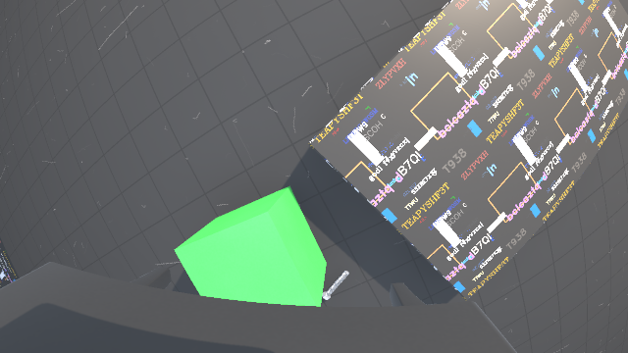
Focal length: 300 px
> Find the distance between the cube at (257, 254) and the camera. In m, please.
0.112 m
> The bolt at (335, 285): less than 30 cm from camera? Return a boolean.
true
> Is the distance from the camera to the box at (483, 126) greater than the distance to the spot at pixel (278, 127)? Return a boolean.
false
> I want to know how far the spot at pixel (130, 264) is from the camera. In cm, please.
17.6 cm
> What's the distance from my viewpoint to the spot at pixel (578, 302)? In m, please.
0.150 m
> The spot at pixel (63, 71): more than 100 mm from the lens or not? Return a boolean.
true
